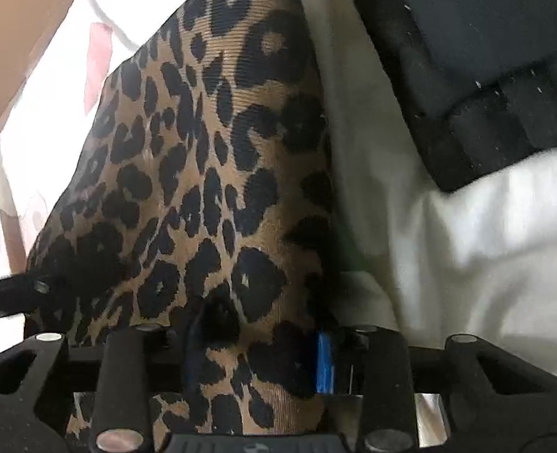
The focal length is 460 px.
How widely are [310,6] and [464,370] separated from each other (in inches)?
5.18

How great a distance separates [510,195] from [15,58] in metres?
0.539

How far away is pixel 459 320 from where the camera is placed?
118 millimetres

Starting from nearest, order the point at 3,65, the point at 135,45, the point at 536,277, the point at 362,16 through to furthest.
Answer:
the point at 536,277 → the point at 362,16 → the point at 135,45 → the point at 3,65

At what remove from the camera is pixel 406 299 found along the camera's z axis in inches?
4.94

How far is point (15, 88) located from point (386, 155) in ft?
1.834

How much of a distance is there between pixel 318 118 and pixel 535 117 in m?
0.059

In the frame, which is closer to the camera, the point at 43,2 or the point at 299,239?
the point at 299,239

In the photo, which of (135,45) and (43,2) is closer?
(135,45)

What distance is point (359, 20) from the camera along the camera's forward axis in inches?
5.81

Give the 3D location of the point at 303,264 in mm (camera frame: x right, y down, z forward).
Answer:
(6, 10, 115)

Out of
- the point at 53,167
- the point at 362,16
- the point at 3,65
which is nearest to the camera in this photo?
the point at 362,16

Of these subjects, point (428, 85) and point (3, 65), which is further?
point (3, 65)

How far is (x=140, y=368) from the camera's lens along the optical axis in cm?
7.8

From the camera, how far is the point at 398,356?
0.086m

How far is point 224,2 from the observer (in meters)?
0.127

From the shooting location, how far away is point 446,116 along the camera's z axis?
0.397 feet

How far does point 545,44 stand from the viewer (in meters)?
0.087

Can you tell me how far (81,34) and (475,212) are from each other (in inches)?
13.15

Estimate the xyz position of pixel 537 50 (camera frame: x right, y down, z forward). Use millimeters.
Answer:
(61, -41, 88)

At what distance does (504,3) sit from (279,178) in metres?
0.073

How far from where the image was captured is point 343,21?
149 millimetres

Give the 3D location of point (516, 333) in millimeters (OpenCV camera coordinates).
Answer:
(65, 30, 110)
